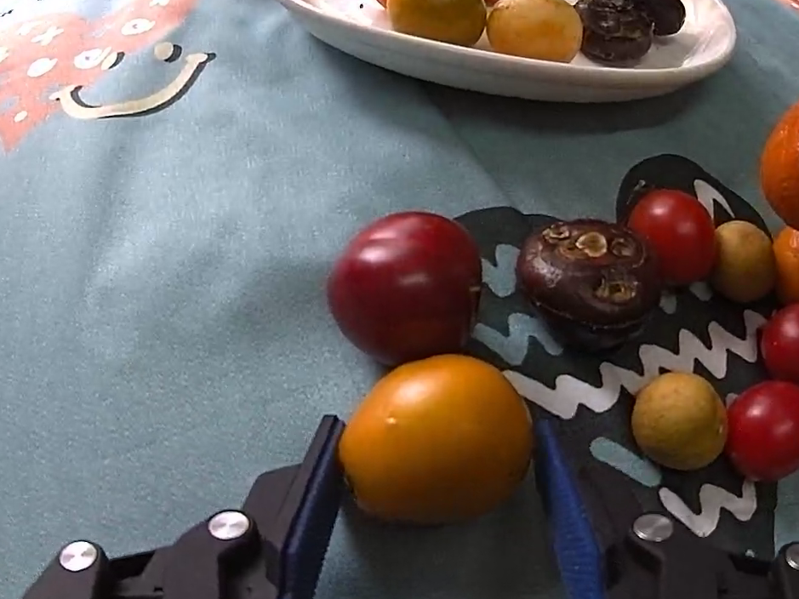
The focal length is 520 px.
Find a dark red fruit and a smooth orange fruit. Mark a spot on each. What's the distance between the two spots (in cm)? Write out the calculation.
Dark red fruit: pixel (404, 287), depth ~ 11.7 cm
Smooth orange fruit: pixel (434, 436), depth ~ 9.8 cm
Difference across the image ~ 3.0 cm
Depth difference = 11.7 - 9.8 = 1.9 cm
Total distance = sqrt(difference across the image**2 + depth difference**2) = sqrt(3.0**2 + 1.9**2) = 3.6 cm
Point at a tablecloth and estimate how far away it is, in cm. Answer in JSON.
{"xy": [55, 308], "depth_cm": 13.1}
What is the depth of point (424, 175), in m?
0.175
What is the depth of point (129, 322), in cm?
13.4
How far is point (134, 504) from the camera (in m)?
0.108
